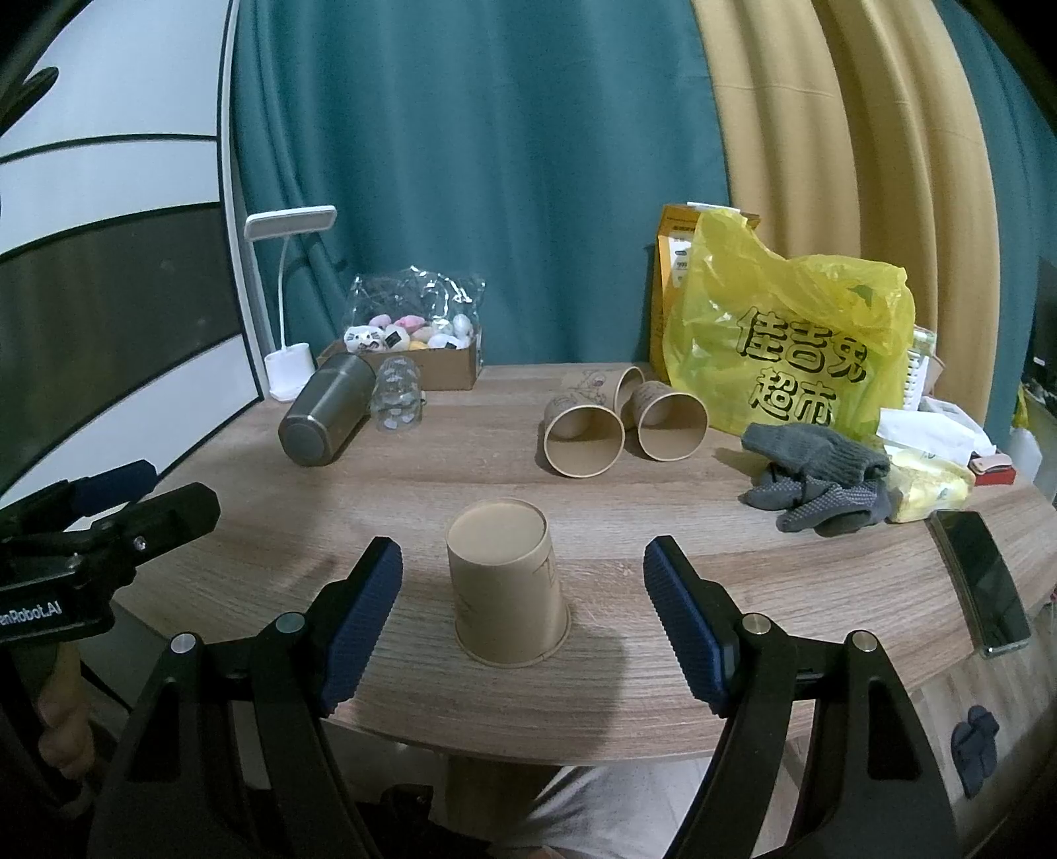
(1) Does the brown paper cup at (512, 612) measure wider than 1 inch across? Reply YES or NO.
Solution: YES
(2) Distance from camera: which is greater, the brown paper cup at (512, 612) or the yellow plastic bag at (772, 338)?
Solution: the yellow plastic bag
(3) Camera-to-white lamp at (288, 365) range in inches?
Solution: 24.8 inches
